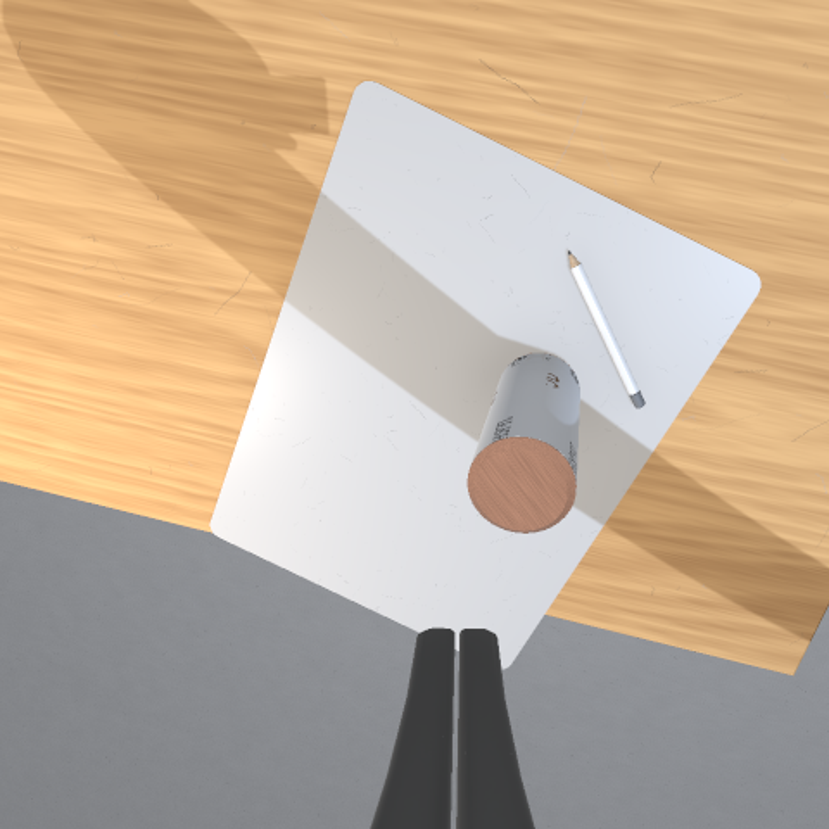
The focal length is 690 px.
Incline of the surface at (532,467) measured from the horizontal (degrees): 0
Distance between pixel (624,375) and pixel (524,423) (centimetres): 12
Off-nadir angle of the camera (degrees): 27
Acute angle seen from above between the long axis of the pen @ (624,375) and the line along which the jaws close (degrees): 62
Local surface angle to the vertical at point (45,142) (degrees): 90
